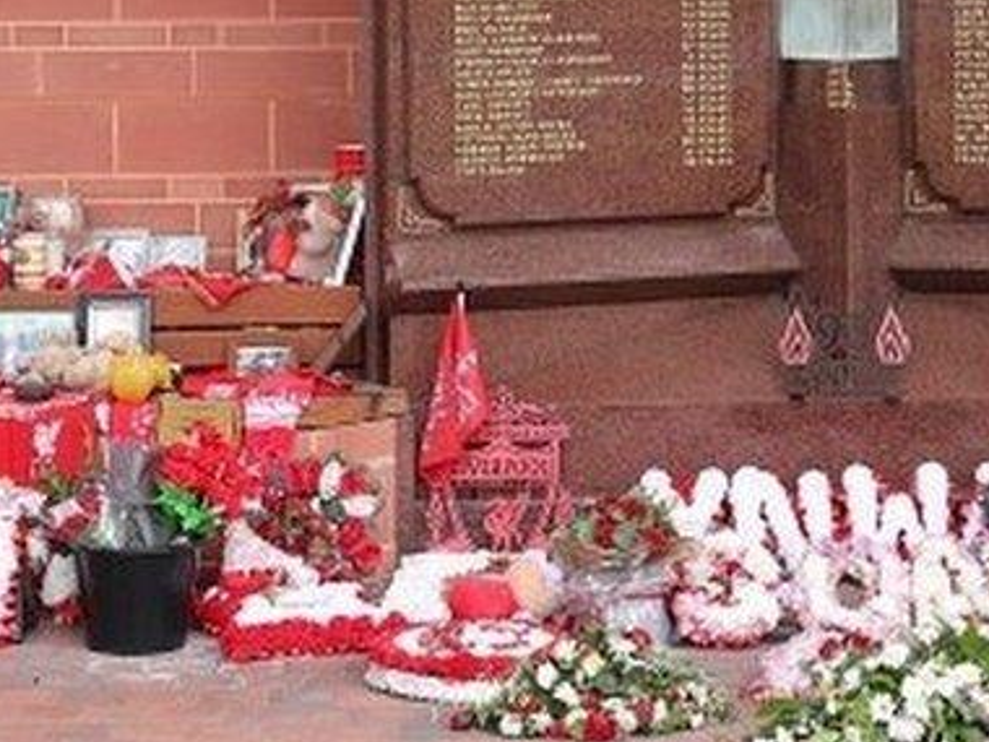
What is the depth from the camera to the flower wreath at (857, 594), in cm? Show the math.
Edge pixels: (790, 582), (910, 582)
Real size parallel to the image plane ≈ 28.7 cm
Size in the image = 910 - 790 = 120 px
Focal length ≈ 2940 px
Distance from the camera = focal length * real size / size in the image = 2940 * 28.7 / 120 = 703.1 cm
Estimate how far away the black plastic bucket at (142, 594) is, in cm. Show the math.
Edge pixels: (77, 598), (192, 598)
Real size parallel to the image plane ≈ 26.2 cm
Size in the image = 192 - 77 = 115 px
Distance from the camera = focal length * real size / size in the image = 2940 * 26.2 / 115 = 669.8 cm
